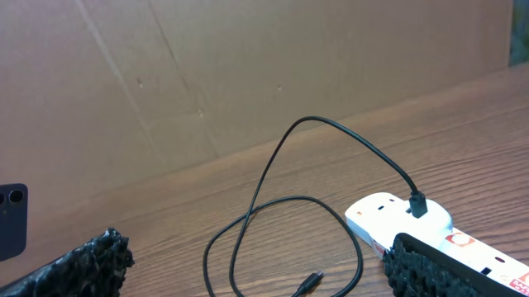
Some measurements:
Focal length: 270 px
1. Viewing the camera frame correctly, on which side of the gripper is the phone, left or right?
left
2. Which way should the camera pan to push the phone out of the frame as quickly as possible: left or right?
right
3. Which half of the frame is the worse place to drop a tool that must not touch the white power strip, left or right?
right
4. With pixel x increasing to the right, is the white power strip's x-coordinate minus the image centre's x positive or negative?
positive
